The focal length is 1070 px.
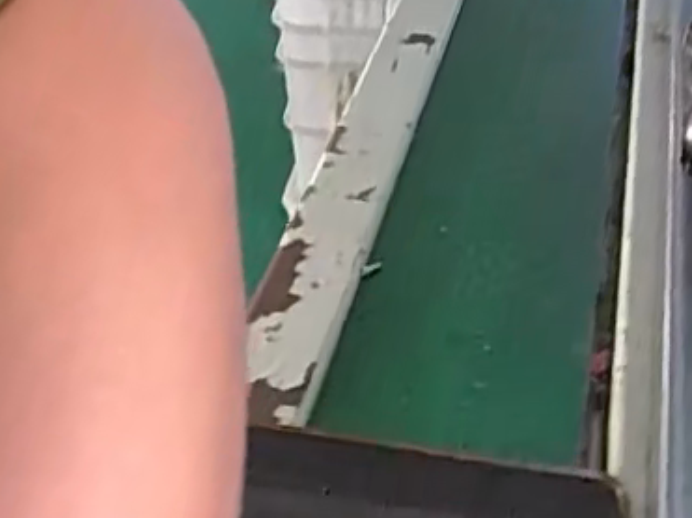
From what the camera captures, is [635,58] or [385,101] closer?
[385,101]

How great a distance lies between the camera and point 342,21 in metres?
1.076

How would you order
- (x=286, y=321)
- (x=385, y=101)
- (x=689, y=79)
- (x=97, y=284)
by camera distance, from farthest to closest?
1. (x=385, y=101)
2. (x=689, y=79)
3. (x=286, y=321)
4. (x=97, y=284)

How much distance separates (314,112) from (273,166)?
117 millimetres

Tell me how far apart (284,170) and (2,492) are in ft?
3.655

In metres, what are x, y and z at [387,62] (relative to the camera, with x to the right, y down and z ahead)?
(0.024, -0.116, 0.627)

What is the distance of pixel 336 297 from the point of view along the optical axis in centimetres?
44.6

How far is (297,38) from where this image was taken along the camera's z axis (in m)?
1.087

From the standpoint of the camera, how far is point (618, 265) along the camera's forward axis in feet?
1.595

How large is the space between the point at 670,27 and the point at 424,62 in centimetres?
15.2

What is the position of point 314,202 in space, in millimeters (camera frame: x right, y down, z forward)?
(-15, -27, 507)

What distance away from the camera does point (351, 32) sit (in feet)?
3.574

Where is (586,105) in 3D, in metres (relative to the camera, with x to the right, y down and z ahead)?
(0.200, -0.128, 0.879)

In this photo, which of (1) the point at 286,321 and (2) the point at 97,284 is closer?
(2) the point at 97,284

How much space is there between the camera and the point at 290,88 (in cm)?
115.4

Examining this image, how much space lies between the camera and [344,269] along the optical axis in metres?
0.464

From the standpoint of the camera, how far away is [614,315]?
45.5cm

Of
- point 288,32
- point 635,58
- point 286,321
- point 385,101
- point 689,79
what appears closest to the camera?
point 286,321

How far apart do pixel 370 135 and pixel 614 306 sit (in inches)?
6.58

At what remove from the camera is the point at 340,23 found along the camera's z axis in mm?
1078

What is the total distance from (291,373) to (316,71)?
77.3cm

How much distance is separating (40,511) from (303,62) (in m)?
0.968

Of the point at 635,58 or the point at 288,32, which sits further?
the point at 288,32
